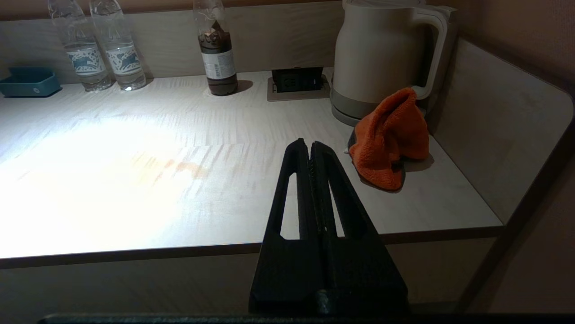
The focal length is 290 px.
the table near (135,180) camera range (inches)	16.5
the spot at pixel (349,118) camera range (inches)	19.6
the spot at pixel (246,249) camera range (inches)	12.9
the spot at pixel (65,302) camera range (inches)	14.7
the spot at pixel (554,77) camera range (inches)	10.5
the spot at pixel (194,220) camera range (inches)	13.9
